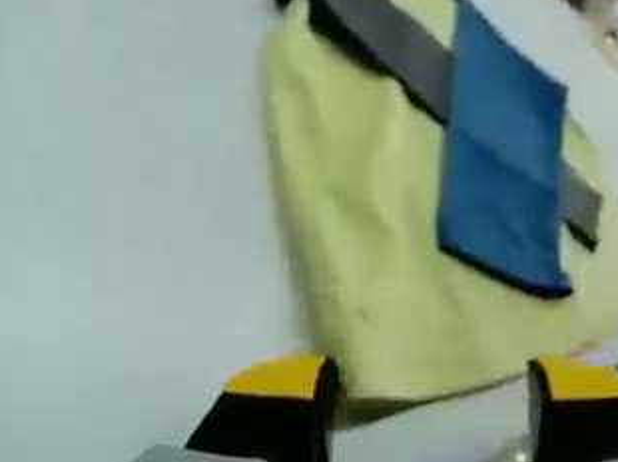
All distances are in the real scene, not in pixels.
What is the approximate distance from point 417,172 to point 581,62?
71.6cm

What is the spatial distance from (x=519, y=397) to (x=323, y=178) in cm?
13.0

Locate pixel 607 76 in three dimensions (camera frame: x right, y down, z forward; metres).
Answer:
(0.683, -0.355, 0.760)

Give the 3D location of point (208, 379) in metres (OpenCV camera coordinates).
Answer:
(-0.032, 0.044, 0.120)

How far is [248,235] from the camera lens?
0.154 metres

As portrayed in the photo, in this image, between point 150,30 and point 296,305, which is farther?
point 150,30

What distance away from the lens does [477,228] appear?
0.204 meters

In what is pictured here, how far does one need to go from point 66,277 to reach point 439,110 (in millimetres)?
226

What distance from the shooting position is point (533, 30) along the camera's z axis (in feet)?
1.925

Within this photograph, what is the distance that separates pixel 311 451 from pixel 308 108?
0.160 meters

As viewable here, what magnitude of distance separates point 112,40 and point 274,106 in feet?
0.285

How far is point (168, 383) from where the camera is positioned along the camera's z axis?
115mm

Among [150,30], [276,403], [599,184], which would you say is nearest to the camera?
[276,403]

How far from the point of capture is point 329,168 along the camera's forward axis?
18.5 centimetres

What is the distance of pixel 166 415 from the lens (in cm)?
10.9

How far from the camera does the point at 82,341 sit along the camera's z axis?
0.358ft

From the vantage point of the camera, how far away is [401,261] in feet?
0.566

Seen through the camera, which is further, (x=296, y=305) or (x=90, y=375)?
(x=296, y=305)

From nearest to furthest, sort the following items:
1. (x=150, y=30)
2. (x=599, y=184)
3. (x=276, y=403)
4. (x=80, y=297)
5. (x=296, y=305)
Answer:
(x=276, y=403), (x=80, y=297), (x=296, y=305), (x=150, y=30), (x=599, y=184)

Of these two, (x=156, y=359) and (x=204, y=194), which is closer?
(x=156, y=359)

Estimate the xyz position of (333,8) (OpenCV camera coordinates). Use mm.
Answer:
(10, -142, 247)

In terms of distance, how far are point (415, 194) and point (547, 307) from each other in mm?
96

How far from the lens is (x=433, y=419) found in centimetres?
14.2
